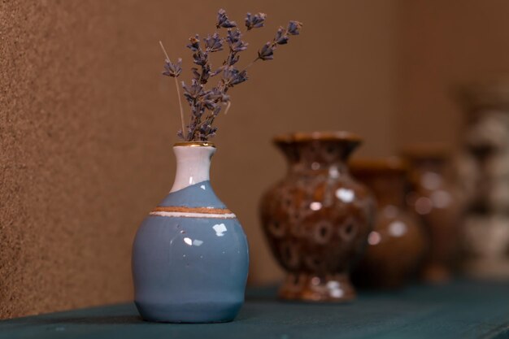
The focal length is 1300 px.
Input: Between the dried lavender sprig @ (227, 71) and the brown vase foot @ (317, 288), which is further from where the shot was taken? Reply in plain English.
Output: Given the brown vase foot @ (317, 288) and the dried lavender sprig @ (227, 71), the farther one from the lens is the brown vase foot.
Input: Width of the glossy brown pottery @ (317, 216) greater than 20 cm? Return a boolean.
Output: false
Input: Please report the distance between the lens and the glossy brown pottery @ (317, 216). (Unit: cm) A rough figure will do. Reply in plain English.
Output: The estimated depth of the glossy brown pottery @ (317, 216) from the camera is 93 cm.
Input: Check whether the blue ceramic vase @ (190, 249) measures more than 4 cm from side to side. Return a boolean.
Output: true
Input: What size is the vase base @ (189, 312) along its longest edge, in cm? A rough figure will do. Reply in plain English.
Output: The overall length of the vase base @ (189, 312) works out to 6 cm.
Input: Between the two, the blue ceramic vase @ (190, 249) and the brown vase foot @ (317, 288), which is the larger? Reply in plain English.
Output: Going by longest dimension, the larger of the blue ceramic vase @ (190, 249) and the brown vase foot @ (317, 288) is the blue ceramic vase.
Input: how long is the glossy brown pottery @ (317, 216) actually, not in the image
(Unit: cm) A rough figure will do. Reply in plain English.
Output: The overall length of the glossy brown pottery @ (317, 216) works out to 12 cm.
